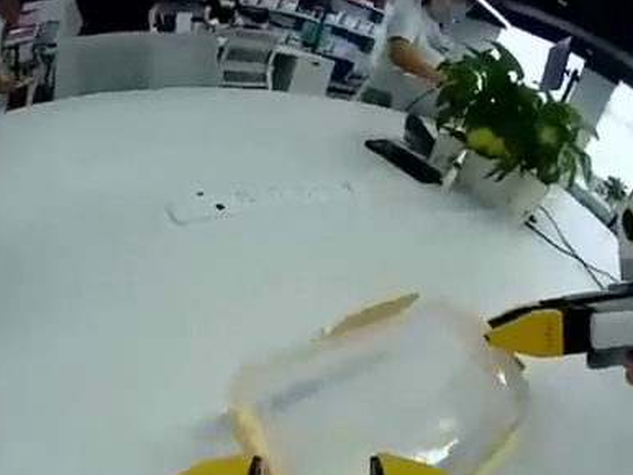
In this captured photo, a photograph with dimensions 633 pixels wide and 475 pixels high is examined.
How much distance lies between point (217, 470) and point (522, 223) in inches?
30.31

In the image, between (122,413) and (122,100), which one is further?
(122,100)

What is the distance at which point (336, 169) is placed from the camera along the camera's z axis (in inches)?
22.10

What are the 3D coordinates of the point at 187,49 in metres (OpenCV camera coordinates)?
(-0.349, -0.539, 0.822)

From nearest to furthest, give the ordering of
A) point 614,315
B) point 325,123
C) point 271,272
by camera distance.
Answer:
point 614,315, point 271,272, point 325,123

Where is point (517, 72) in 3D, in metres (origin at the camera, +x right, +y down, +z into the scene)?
(0.398, -0.354, 0.563)

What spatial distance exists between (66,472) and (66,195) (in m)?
0.311

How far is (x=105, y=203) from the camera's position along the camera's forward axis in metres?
0.331

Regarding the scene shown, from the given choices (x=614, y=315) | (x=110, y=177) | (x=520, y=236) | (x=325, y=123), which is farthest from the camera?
(x=325, y=123)

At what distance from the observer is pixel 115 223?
30.9 centimetres

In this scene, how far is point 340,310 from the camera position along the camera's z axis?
29.5 centimetres

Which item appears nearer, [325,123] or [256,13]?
[325,123]

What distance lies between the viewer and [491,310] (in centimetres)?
36.6

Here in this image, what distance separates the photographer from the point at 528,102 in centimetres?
53.5

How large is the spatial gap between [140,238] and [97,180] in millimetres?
141

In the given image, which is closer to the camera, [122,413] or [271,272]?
[122,413]

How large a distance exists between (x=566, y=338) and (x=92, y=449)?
0.285 meters

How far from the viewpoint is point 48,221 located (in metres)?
0.284

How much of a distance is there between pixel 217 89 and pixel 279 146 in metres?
0.433

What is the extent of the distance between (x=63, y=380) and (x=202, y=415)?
3.95 inches

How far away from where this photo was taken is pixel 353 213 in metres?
0.449

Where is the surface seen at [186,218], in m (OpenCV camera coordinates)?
(-0.135, -0.023, 0.344)

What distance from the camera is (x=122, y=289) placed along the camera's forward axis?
247 mm
